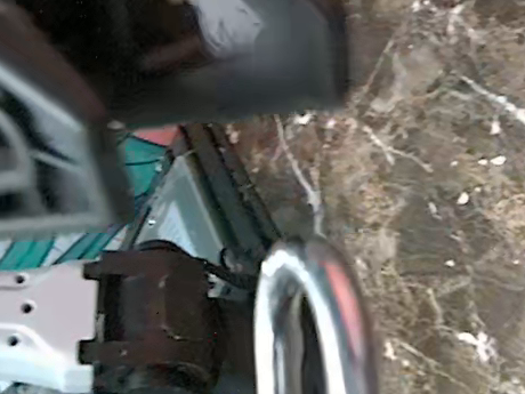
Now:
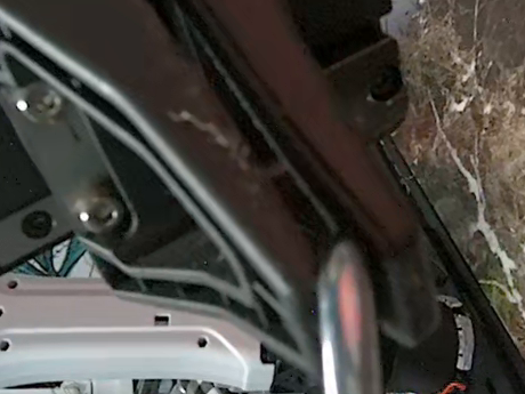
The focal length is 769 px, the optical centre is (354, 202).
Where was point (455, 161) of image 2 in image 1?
[296, 173]
